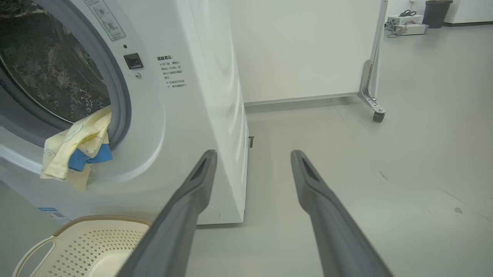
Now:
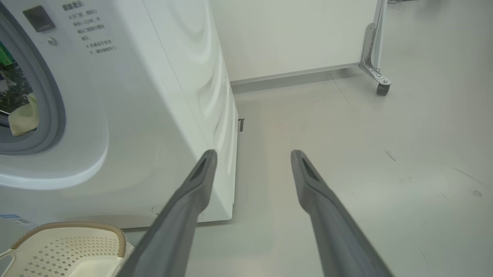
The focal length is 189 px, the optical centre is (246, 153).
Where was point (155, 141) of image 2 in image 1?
[196, 150]
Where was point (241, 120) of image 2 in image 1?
[251, 137]
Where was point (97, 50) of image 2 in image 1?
[173, 86]
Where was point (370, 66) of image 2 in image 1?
[368, 96]
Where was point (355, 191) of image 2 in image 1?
[351, 203]
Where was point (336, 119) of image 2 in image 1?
[336, 141]
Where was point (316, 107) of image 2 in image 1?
[319, 129]
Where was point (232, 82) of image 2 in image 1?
[245, 103]
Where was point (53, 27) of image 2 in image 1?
[141, 66]
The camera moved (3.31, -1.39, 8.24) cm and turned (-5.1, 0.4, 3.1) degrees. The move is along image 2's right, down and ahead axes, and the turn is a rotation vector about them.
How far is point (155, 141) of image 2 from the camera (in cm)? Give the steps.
Match in image 1: (196, 150)
Lens distortion: small
Corrected for the turn = (196, 150) rotated by (5.1, -0.4, -3.1) degrees = (194, 136)
Disparity in x = 194 - 155 = 39 px
Pixels from centre = 194 - 246 = -52 px
Depth = (focal length · move right - pixels from centre · move ahead) / disparity = (189 · 3.31 - (-52) · 8.24) / 39 = (625.59 - (-428.48)) / 39 = 1054.07 / 39 = 27.0 cm
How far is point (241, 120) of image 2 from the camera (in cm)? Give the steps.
Match in image 1: (251, 137)
Lens distortion: small
Corrected for the turn = (251, 137) rotated by (5.1, -0.4, -3.1) degrees = (248, 120)
Disparity in x = 248 - 241 = 7 px, too small to triangulate
Depth by eye ≈ 79.8 cm
